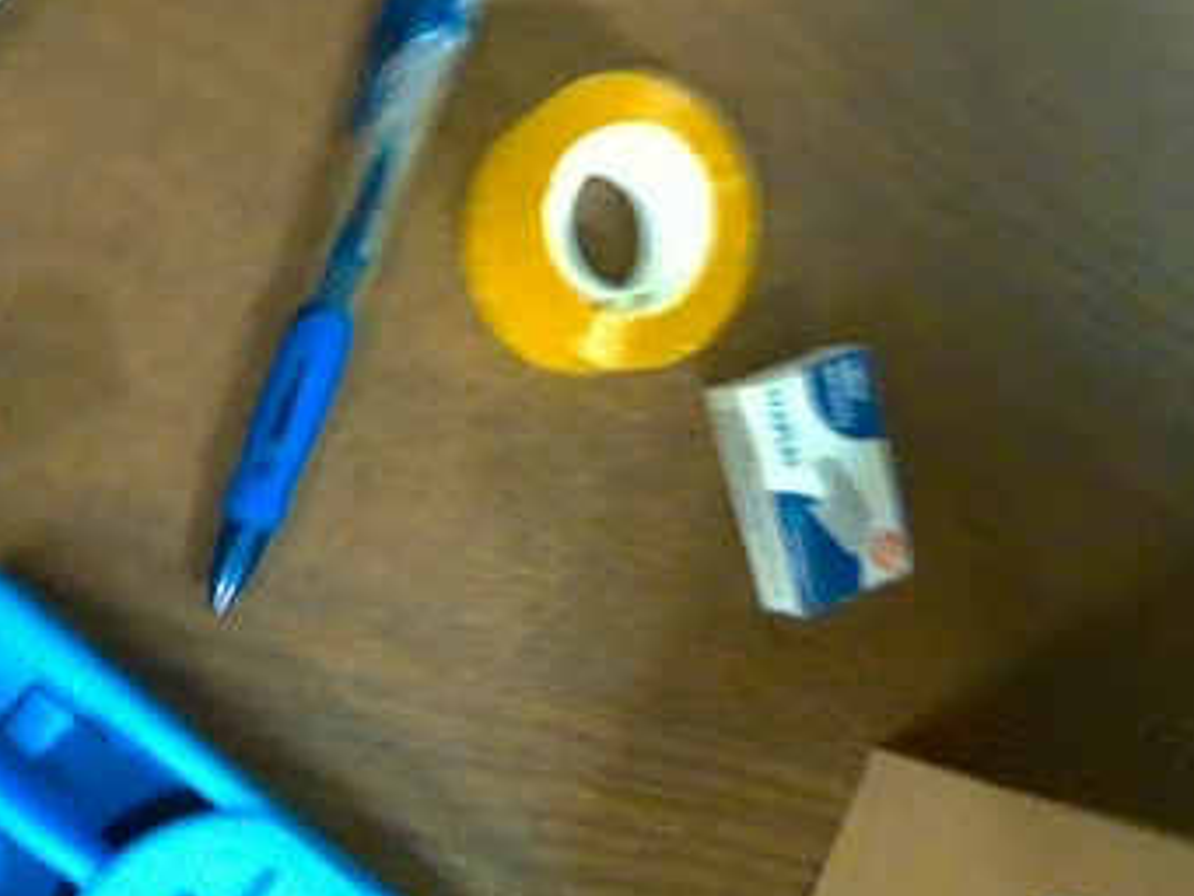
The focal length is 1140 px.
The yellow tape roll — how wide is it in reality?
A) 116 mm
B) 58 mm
B) 58 mm
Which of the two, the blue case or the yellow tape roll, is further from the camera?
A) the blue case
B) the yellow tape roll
B) the yellow tape roll
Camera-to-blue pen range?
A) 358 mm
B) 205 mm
B) 205 mm
